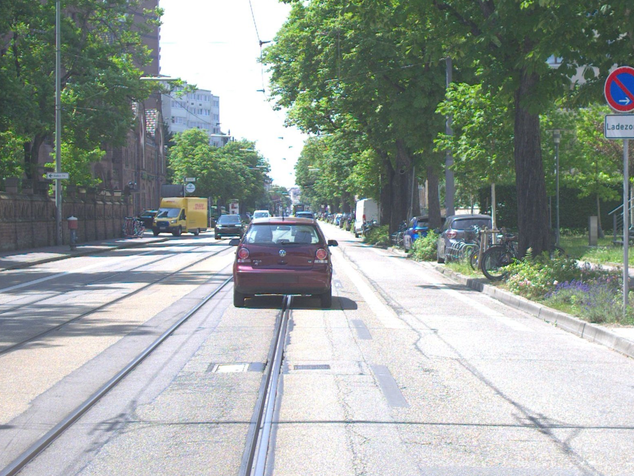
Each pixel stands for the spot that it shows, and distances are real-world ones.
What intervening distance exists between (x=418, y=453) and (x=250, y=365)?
17.0ft

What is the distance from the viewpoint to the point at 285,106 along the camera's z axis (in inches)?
3136

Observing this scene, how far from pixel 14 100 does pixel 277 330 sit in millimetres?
40458

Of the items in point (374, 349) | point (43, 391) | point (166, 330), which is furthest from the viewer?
point (166, 330)

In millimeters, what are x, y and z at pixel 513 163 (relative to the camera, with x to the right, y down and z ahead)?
(4764, -1799, 33745)

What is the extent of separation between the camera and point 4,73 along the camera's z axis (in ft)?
187

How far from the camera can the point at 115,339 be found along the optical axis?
16658 mm

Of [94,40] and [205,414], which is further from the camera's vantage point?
[94,40]

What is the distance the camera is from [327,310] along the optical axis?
21623mm

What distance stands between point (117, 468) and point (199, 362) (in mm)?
5992

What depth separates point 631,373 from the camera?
45.4ft

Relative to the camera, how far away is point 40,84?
68408 millimetres

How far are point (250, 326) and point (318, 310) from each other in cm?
318

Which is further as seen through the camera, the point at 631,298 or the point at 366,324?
the point at 631,298

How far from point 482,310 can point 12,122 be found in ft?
127

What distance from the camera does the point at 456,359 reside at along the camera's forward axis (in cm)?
1491

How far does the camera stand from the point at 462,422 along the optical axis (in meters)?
10.2

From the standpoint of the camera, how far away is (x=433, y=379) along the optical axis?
42.6 ft

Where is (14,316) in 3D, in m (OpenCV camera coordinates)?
(-4.47, 1.16, 20.56)

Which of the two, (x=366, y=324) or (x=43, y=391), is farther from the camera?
(x=366, y=324)

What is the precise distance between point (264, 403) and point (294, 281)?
10.6m

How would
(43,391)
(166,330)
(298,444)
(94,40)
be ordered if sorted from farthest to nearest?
(94,40) → (166,330) → (43,391) → (298,444)

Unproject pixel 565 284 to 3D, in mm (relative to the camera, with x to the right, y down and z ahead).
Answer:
(4455, 833, 24971)
